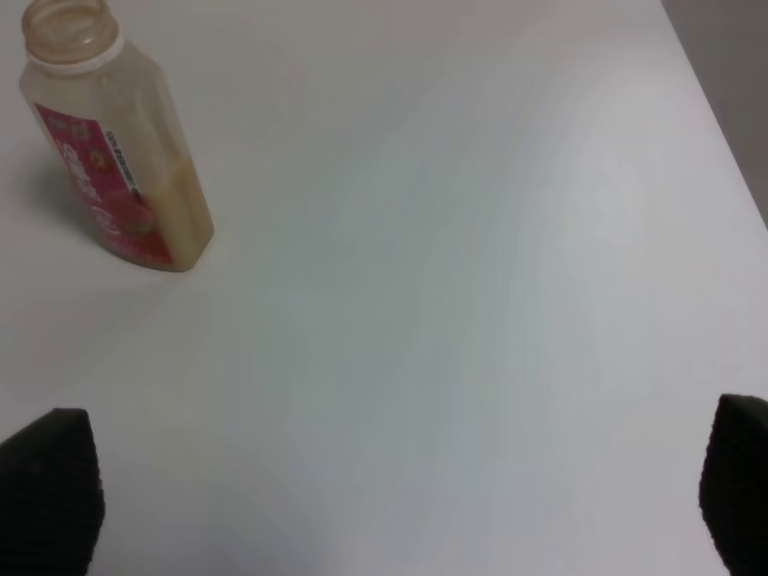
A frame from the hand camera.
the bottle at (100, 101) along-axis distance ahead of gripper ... 22.4 cm
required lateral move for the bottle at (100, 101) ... Left
